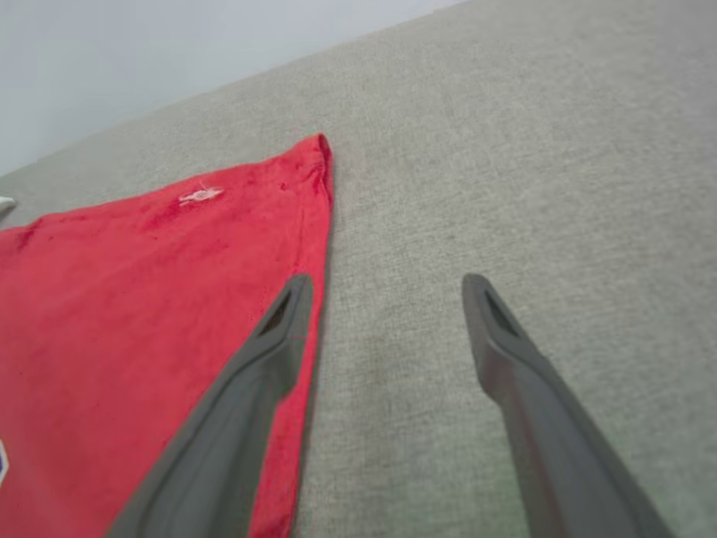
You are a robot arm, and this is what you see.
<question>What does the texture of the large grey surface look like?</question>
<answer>Finely speckled, like woven fabric</answer>
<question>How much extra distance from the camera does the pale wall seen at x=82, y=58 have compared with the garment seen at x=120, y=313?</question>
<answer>0.295 meters.</answer>
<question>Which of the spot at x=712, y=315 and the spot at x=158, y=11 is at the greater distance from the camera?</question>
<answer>The spot at x=158, y=11.</answer>
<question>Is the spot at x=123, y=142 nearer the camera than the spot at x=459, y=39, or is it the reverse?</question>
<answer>The spot at x=459, y=39.</answer>
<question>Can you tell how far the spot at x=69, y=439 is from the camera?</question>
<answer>0.158 meters.</answer>
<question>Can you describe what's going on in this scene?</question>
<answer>A bright red piece of cloth lies on the left side of a wide grey surface, with a plain pale area beyond the surface's far edge. Two grey gripper fingers reach in from the bottom, with the left one in front of the cloth. The rest of the surface is mostly bare.</answer>
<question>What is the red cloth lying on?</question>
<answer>A grey, fabric-like surface</answer>
